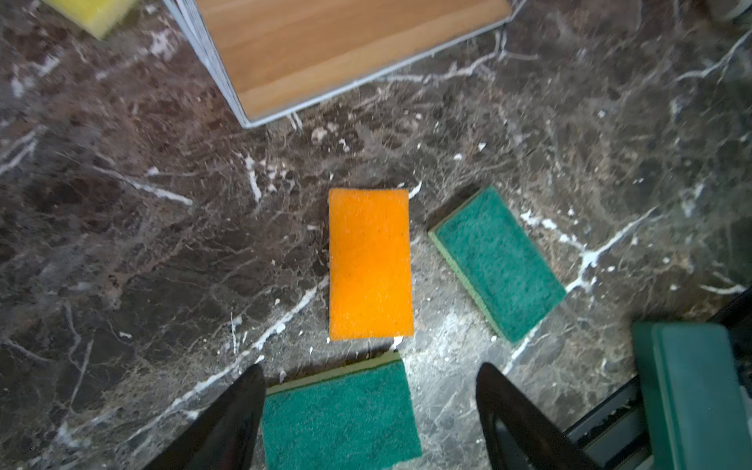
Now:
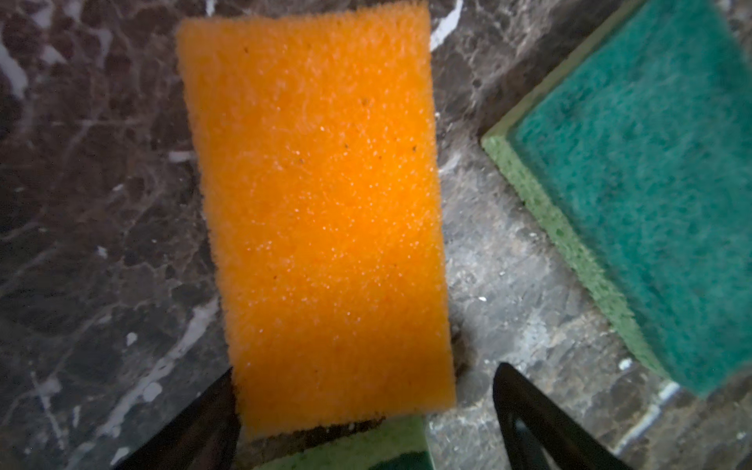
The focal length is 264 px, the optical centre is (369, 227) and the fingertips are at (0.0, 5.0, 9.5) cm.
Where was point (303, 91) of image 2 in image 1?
[366, 212]
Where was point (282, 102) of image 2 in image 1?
[359, 215]
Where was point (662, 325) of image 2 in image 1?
[494, 309]
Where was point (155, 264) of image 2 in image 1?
[294, 269]
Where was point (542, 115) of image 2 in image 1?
[445, 226]
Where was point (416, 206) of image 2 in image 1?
[402, 254]
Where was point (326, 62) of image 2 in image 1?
[374, 203]
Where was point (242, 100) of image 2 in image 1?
[346, 213]
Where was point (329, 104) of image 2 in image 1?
[374, 217]
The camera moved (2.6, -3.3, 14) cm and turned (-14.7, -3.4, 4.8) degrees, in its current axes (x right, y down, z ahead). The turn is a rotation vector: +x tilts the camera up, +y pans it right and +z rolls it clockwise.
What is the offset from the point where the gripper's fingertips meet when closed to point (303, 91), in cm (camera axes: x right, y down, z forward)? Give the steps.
In image 1: (366, 212)
Lens distortion: small
Without the rotation = (366, 212) rotated by (14.7, 3.4, -4.8) degrees = (378, 141)
Shift in x = 378 − 303 = 75 px
Pixels from centre = 378 − 369 = 9 px
Depth = (focal length × move right − pixels from centre × move ahead) / shift = (264 × 2.6 − 9 × 14) / 75 = (686.4 − 126) / 75 = 560.4 / 75 = 7.5 cm
Right of the camera ≈ -1.9 cm
Down from the camera ≈ -3.6 cm
Offset = (right, down, depth) − fingertips = (-1.9, -3.6, 7.5) − (0.0, 5.0, 9.5) = (-1.9, -8.6, -2.0) cm
Between the fingers? no
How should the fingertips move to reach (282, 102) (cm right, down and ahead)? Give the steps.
In image 1: (359, 215)
Lens distortion: small
Without the rotation = (359, 215) rotated by (14.7, 3.4, -4.8) degrees = (371, 145)
Shift in x = 371 − 282 = 89 px
Pixels from centre = 371 − 369 = 2 px
Depth = (focal length × move right − pixels from centre × move ahead) / shift = (264 × 2.6 − 2 × 14) / 89 = (686.4 − 28) / 89 = 658.4 / 89 = 7.4 cm
Right of the camera ≈ -2.4 cm
Down from the camera ≈ -3.3 cm
Offset = (right, down, depth) − fingertips = (-2.4, -3.3, 7.4) − (0.0, 5.0, 9.5) = (-2.4, -8.3, -2.1) cm
Between the fingers? no
